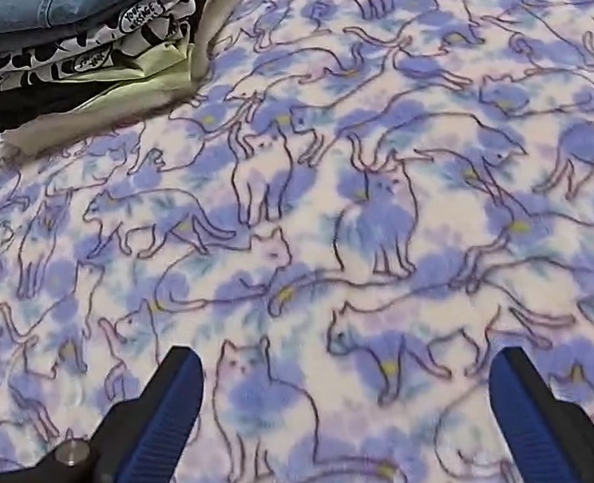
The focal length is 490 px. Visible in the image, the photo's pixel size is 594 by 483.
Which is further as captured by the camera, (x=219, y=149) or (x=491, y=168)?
(x=219, y=149)

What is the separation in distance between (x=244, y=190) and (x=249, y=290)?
93mm

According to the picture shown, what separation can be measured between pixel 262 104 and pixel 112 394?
0.945 feet

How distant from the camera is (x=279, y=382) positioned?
300mm

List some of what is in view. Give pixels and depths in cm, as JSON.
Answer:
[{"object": "purple cat-print blanket", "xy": [503, 122], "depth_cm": 36.5}]

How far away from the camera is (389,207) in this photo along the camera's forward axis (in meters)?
0.353

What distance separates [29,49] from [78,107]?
0.089 m

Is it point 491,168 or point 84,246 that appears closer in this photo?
point 491,168

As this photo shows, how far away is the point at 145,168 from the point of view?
0.446 m

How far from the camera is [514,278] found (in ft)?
0.976

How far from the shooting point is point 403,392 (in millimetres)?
277

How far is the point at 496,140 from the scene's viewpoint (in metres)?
0.360

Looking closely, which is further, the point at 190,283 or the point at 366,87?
the point at 366,87

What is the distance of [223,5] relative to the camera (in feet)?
1.876

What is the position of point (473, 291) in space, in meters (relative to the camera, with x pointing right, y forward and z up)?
(0.113, 0.301, -0.033)

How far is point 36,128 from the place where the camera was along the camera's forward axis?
51.5cm

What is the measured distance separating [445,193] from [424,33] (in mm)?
203

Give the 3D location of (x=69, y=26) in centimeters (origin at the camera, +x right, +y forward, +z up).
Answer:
(-23.9, 43.0, 21.6)
